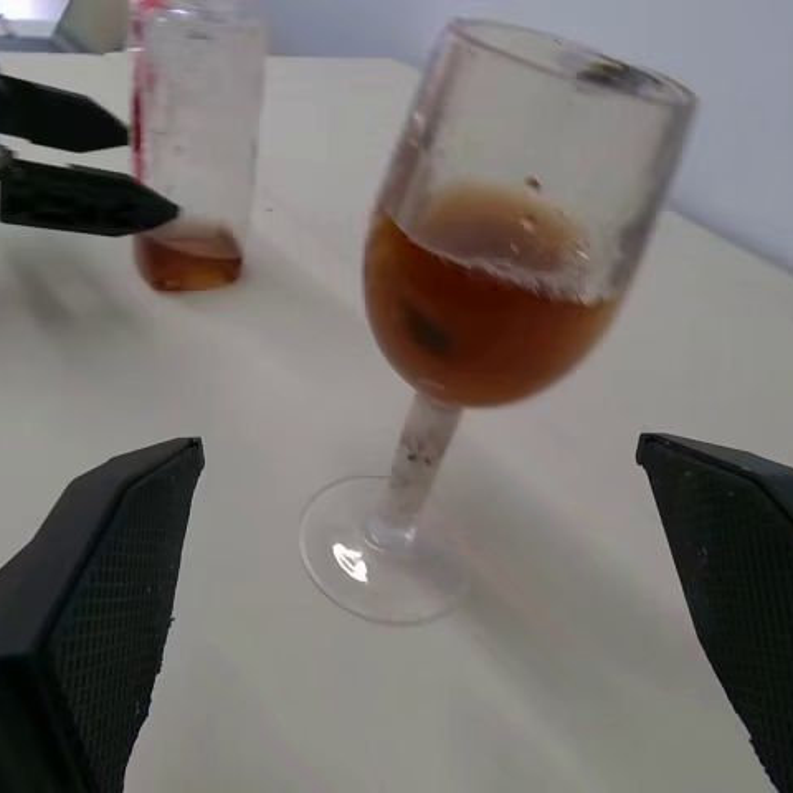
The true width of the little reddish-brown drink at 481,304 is 6 cm.
